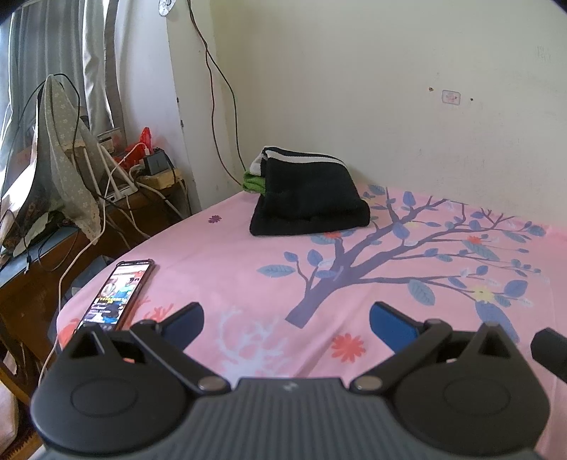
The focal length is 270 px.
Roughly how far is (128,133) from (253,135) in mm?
533

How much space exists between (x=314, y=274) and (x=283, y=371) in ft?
0.454

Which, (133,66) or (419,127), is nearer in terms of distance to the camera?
(419,127)

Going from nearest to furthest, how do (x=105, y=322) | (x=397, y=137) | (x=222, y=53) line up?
1. (x=105, y=322)
2. (x=397, y=137)
3. (x=222, y=53)

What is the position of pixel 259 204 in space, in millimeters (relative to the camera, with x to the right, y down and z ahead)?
(-50, -63, 433)

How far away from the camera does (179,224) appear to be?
0.485 meters

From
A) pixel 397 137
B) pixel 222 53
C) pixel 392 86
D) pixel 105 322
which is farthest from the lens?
pixel 222 53

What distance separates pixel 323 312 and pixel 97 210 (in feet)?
1.756

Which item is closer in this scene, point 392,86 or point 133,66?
point 392,86

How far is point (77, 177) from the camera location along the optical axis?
1.436ft

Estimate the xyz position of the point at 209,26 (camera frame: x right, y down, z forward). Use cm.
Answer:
(-22.2, -59.7, 51.6)

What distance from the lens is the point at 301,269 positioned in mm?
333

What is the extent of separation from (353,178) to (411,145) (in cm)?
15.8

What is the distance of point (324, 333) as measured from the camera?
0.243 m

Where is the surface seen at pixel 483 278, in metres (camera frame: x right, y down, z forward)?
(0.247, 0.045, 0.269)

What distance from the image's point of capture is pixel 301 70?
49.3cm

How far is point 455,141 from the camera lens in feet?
1.286

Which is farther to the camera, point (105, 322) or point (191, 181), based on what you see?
point (191, 181)

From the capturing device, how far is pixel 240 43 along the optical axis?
0.525m

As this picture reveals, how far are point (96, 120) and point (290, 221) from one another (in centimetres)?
89.8

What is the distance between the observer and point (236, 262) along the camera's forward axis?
1.183ft

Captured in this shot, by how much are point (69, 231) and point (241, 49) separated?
62.8 cm

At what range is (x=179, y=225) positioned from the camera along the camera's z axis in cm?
48.1
